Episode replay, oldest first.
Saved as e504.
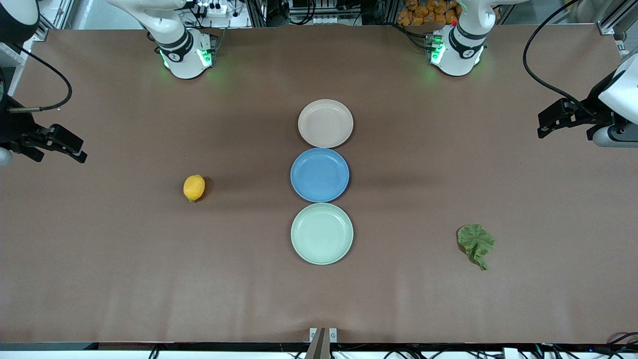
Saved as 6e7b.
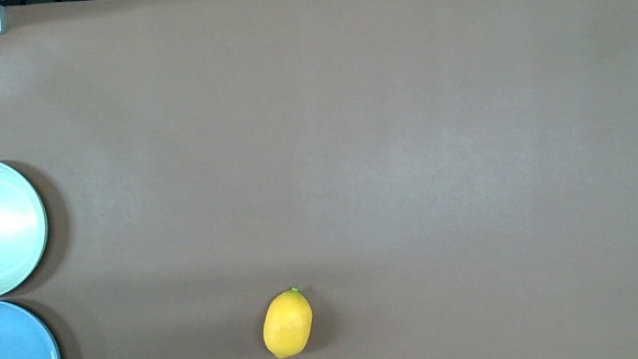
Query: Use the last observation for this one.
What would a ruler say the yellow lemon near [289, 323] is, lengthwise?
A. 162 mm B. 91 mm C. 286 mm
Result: B. 91 mm
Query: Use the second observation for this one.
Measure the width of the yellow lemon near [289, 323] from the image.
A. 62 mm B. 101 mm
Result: A. 62 mm
